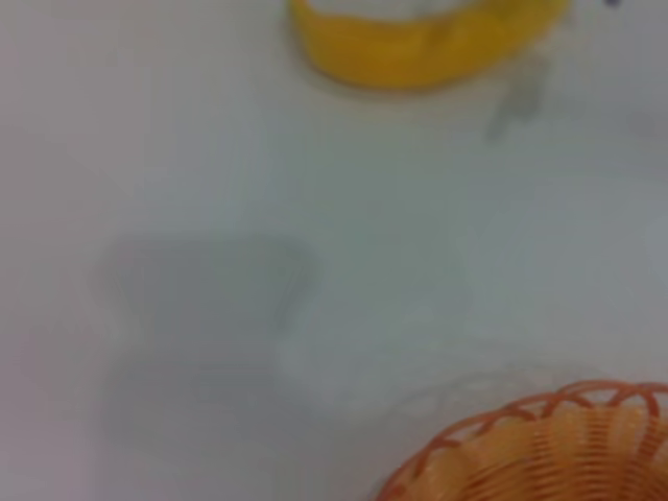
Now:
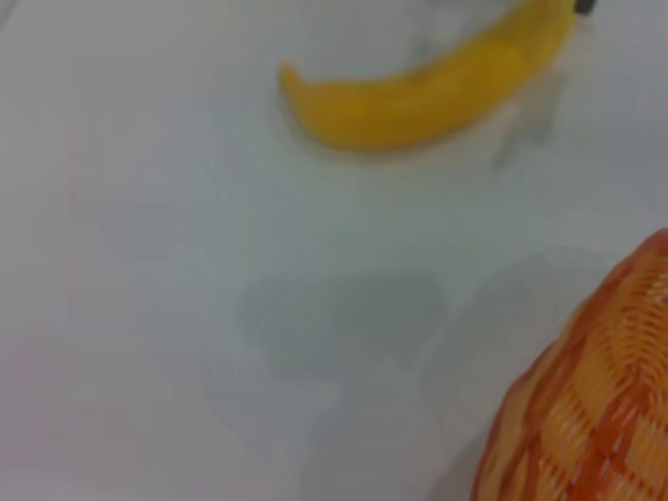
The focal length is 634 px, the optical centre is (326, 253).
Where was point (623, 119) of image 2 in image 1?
[595, 75]
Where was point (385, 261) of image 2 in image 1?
[373, 183]
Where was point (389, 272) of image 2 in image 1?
[377, 194]
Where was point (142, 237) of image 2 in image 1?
[119, 134]
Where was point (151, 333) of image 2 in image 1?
[132, 232]
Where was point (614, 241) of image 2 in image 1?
[582, 184]
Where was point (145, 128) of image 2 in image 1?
[121, 22]
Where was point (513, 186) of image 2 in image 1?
[494, 124]
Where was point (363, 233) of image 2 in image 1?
[352, 154]
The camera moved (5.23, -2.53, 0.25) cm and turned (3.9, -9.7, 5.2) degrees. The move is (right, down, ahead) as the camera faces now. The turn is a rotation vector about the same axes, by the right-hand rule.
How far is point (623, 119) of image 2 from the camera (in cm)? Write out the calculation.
In image 1: (595, 75)
Lens distortion: small
Without the rotation = (595, 75) rotated by (-3.9, 9.7, -5.2) degrees = (709, 77)
Parallax in x = 709 - 623 = 86 px
Pixels from centre = 709 - 326 = 383 px
Depth = (focal length * move right - pixels from centre * move ahead) / parallax = (634 * 5.23 - 383 * 0.25) / 86 = (3315.82 - 95.75) / 86 = 3220.07 / 86 = 37.4 cm
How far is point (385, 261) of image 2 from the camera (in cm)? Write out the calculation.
In image 1: (373, 183)
Lens distortion: small
Without the rotation = (373, 183) rotated by (-3.9, 9.7, -5.2) degrees = (478, 216)
Parallax in x = 478 - 385 = 93 px
Pixels from centre = 478 - 326 = 152 px
Depth = (focal length * move right - pixels from centre * move ahead) / parallax = (634 * 5.23 - 152 * 0.25) / 93 = (3315.82 - 38) / 93 = 3277.82 / 93 = 35.2 cm
